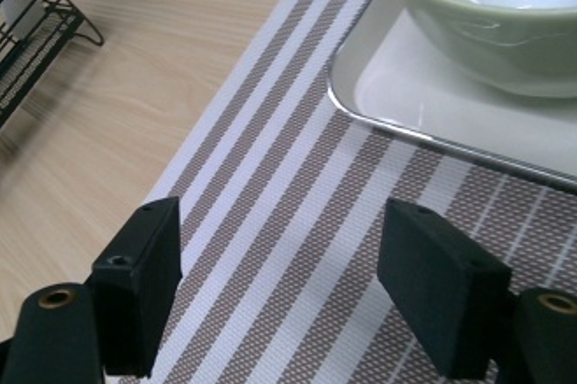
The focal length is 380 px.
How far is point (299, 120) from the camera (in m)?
0.201
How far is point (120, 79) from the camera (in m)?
0.304
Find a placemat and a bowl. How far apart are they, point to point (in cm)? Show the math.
Placemat: pixel (288, 335), depth ≈ 15.7 cm
Bowl: pixel (539, 51), depth ≈ 10.2 cm
Offset across the image ≈ 11.4 cm
Depth offset = 15.7 - 10.2 = 5.5 cm
Total distance = sqrt(offset across the image^2 + depth offset^2) = sqrt(11.4^2 + 5.5^2) = 12.7 cm
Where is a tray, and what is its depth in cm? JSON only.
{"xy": [544, 139], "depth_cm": 13.9}
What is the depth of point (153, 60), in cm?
29.2
